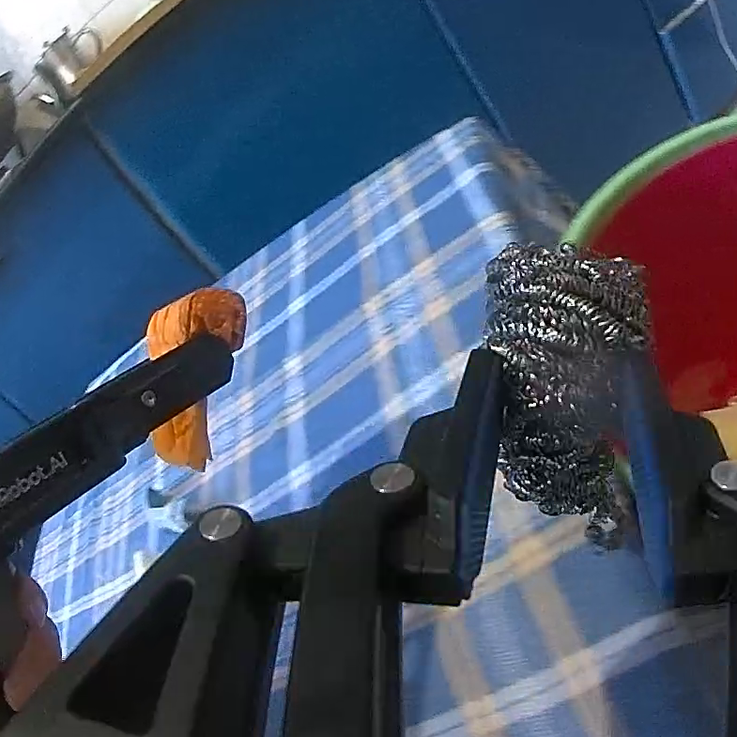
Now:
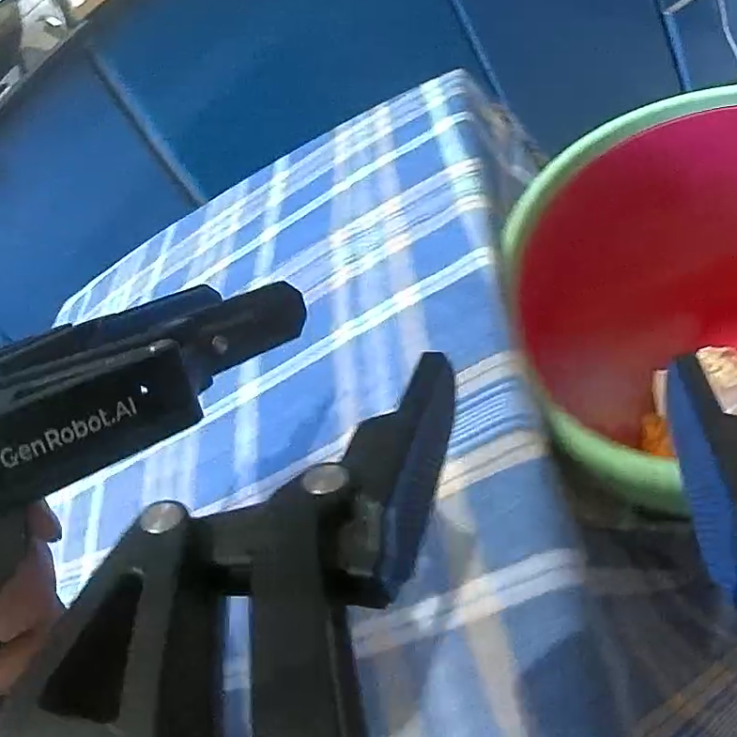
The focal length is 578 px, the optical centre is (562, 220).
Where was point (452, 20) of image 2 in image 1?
[452, 64]
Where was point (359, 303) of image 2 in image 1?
[405, 375]
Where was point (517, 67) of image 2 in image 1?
[521, 103]
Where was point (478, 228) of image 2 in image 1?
hidden
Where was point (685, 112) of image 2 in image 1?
[712, 140]
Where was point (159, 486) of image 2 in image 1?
hidden
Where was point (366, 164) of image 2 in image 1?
[390, 225]
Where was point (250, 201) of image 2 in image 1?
[271, 271]
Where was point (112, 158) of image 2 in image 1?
[122, 235]
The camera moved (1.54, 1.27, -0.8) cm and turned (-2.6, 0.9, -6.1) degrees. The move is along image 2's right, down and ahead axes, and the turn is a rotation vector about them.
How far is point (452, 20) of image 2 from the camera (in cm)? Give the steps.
In image 1: (452, 64)
Lens distortion: too large to triangulate
Depth ~ 81.6 cm
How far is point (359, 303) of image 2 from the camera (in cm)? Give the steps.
In image 1: (405, 375)
Lens distortion: too large to triangulate
Depth ~ 28.5 cm
